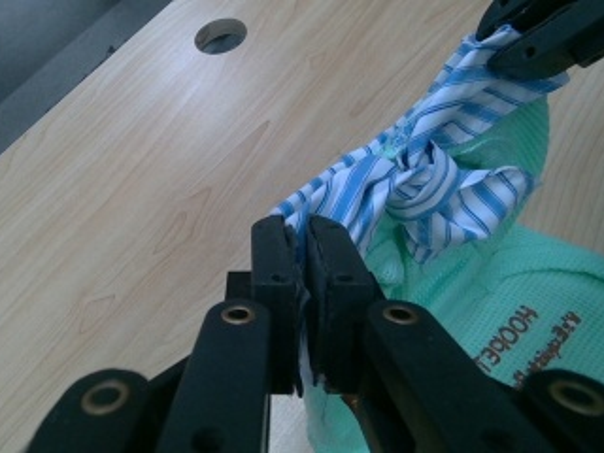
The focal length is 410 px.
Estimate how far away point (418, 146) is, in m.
0.108
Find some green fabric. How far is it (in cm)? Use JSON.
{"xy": [540, 306], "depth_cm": 21.6}
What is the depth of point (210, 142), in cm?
31.5
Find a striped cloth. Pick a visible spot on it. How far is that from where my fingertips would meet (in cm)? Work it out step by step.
Where the fingertips would meet: at (288, 253), depth ~ 11.4 cm
Striped cloth: at (399, 178), depth ~ 10.1 cm
Forward = object depth - fingertip depth = 10.1 - 11.4 = -1.3 cm
Right of the fingertips ~ 2.6 cm
Down from the fingertips ~ -1.9 cm
Distance = sqrt(forward**2 + right**2 + down**2) = sqrt((-1.3)**2 + 2.6**2 + (-1.9)**2) = 3.5 cm
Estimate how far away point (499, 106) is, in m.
0.121
